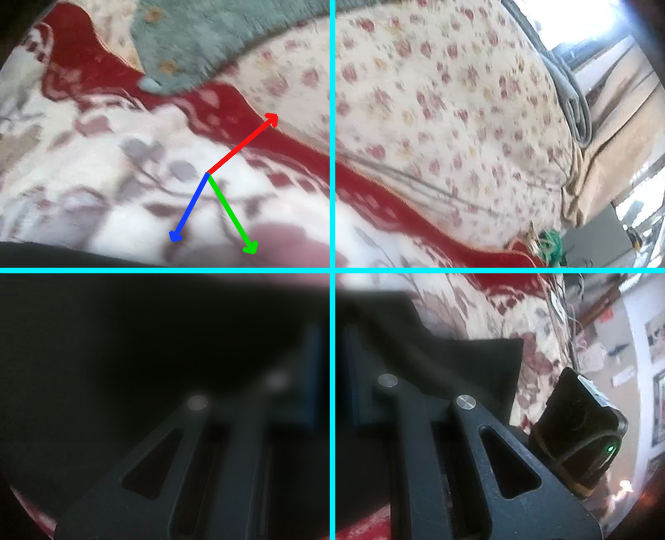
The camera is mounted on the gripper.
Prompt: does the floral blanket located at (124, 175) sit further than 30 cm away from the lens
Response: no

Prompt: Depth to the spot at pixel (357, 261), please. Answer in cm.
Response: around 23.8 cm

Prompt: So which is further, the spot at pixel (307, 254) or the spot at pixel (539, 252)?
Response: the spot at pixel (539, 252)

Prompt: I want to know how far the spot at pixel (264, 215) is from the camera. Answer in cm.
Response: around 20.0 cm

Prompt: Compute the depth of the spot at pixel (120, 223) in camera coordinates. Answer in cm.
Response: around 11.8 cm

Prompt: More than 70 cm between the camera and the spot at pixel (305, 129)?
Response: no

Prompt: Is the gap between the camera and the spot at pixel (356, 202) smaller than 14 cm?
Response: no

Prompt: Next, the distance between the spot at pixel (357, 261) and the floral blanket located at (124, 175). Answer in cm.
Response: around 20.8 cm

